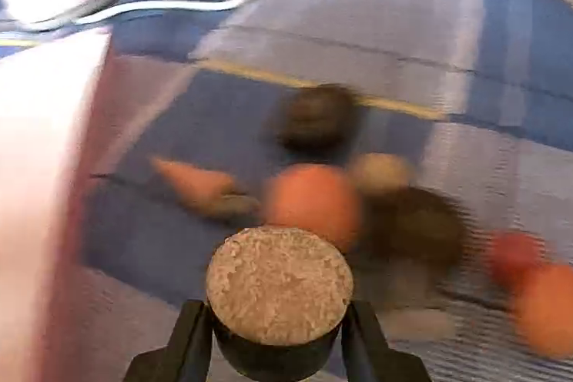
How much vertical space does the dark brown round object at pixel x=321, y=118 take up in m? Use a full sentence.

As it sits, the dark brown round object at pixel x=321, y=118 is 0.025 m tall.

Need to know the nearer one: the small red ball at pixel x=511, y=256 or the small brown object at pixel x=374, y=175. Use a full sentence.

Looking at the small red ball at pixel x=511, y=256 and the small brown object at pixel x=374, y=175, what sits nearer the lens is the small red ball.

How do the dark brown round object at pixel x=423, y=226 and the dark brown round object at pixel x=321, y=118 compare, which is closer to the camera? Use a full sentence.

Of the dark brown round object at pixel x=423, y=226 and the dark brown round object at pixel x=321, y=118, the one in front from the camera's view is the dark brown round object at pixel x=423, y=226.

